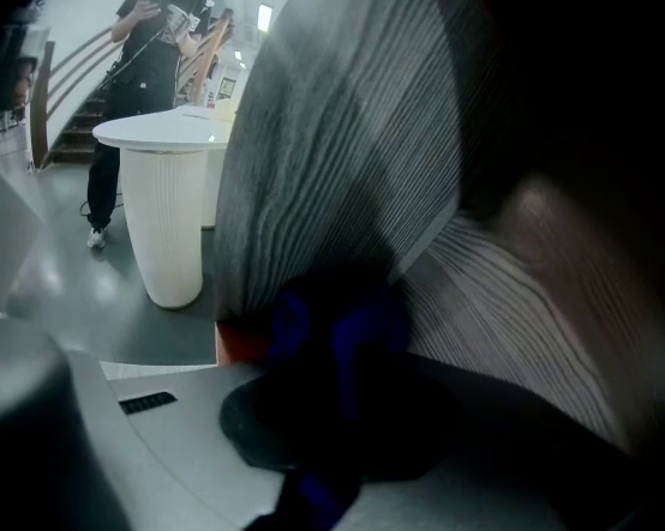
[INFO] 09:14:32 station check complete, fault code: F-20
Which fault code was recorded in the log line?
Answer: The recorded fault code was F-20.
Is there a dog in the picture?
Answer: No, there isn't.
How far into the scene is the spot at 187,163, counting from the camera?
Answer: 0.43 metres
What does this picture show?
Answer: A dim indoor view shows a dark object with blue parts on a pale surface, striped wood-grain panels behind it, and a person standing near a white table and a staircase.
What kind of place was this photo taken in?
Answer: Indoors, in a building
